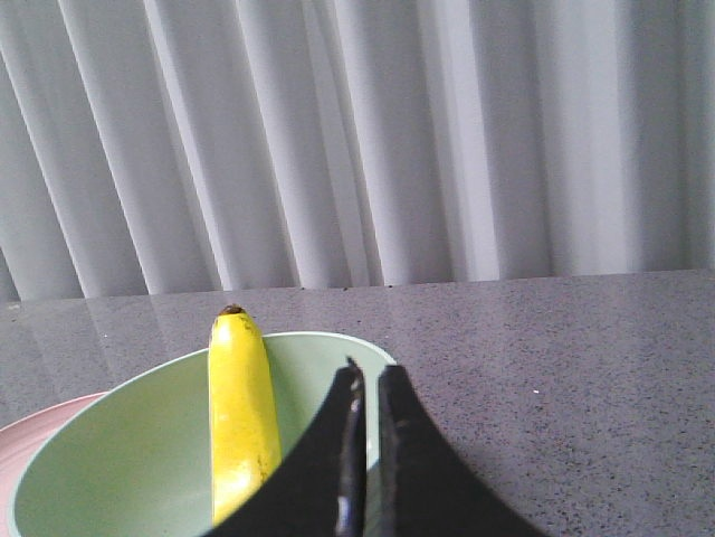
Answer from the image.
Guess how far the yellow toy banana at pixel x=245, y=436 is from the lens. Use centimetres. 32.2 cm
